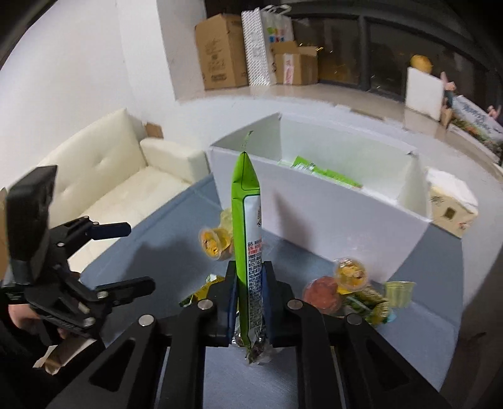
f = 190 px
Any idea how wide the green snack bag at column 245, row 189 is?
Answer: about 0.014 m
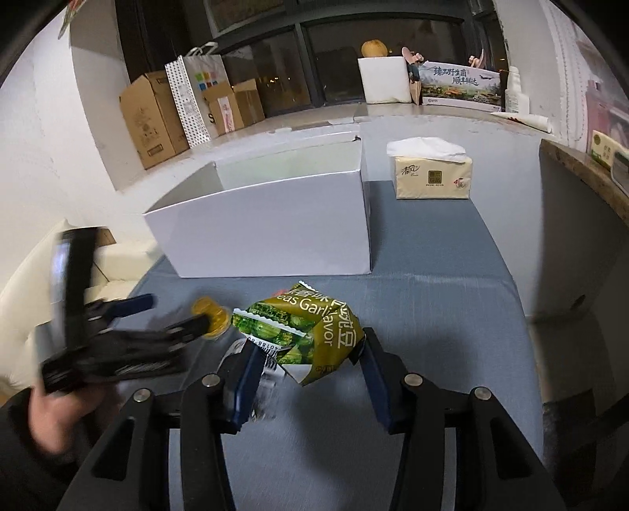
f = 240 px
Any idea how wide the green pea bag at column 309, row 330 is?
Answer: about 0.046 m
